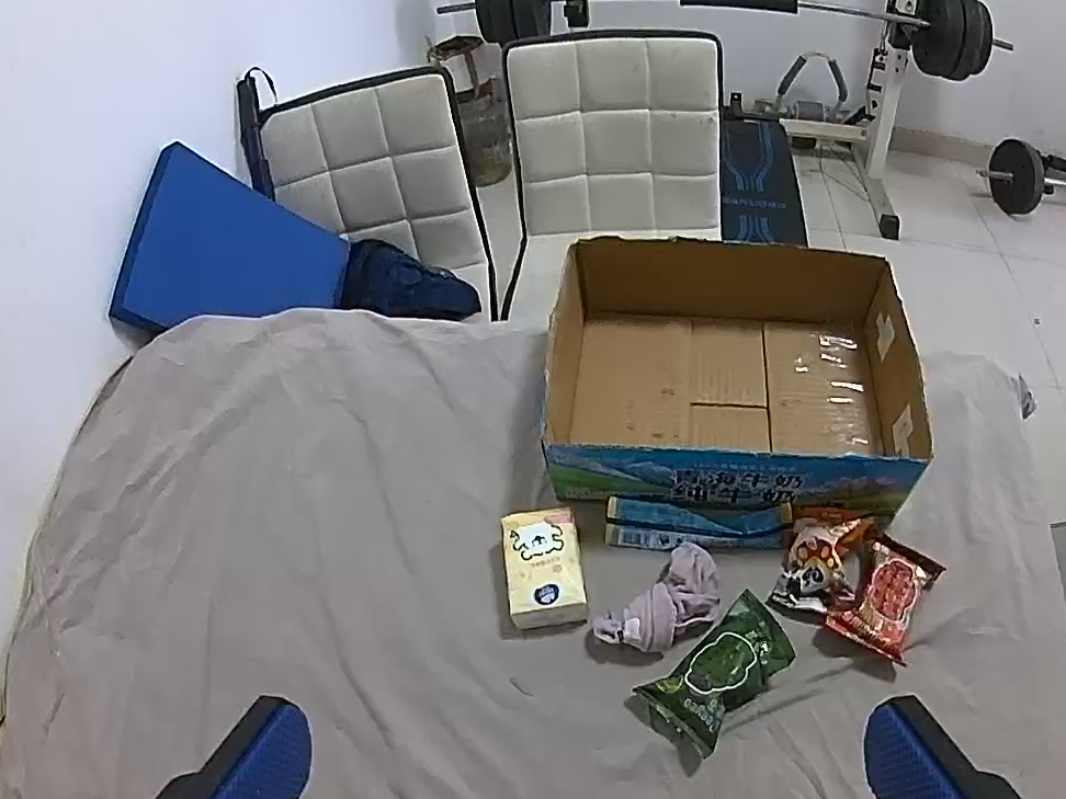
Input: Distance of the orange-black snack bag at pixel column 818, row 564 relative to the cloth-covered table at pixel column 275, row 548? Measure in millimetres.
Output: ~479 millimetres
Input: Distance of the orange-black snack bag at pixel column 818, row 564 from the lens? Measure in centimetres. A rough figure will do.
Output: ~53 centimetres
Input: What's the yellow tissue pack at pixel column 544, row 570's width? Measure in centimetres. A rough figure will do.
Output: ~6 centimetres
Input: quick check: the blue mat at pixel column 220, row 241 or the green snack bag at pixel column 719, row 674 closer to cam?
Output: the green snack bag
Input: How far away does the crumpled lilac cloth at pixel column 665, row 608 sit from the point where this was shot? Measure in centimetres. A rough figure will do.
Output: ~52 centimetres
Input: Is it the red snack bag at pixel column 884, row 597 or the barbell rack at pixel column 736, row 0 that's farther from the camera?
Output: the barbell rack
